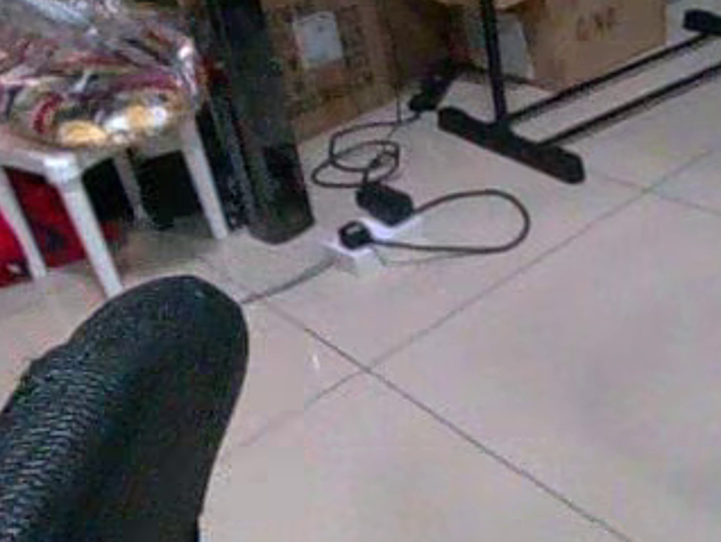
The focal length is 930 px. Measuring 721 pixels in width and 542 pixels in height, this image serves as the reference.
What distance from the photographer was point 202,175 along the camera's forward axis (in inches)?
55.28

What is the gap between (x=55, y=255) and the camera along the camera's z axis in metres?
1.478

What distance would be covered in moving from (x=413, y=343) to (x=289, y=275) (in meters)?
0.266

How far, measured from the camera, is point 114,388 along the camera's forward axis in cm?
7.3

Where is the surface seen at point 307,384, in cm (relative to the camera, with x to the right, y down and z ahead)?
(-6.0, 13.7, 113.0)

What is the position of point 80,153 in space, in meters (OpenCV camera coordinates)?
(-0.359, -0.153, 1.245)

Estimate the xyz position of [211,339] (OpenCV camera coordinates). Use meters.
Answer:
(-0.013, 0.006, 0.085)

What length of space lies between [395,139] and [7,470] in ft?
5.263

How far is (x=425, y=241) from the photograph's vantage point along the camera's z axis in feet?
4.415

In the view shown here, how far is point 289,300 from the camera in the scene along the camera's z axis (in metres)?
1.289

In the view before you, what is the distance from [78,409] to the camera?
0.071m

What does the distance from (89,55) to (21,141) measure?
0.582 ft

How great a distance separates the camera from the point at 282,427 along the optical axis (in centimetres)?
107.4

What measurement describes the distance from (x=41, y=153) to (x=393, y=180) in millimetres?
537

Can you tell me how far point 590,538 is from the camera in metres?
0.856

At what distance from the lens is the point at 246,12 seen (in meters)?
1.293

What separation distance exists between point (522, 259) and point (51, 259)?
72.9 centimetres

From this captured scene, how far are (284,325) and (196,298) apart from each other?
1.156 metres
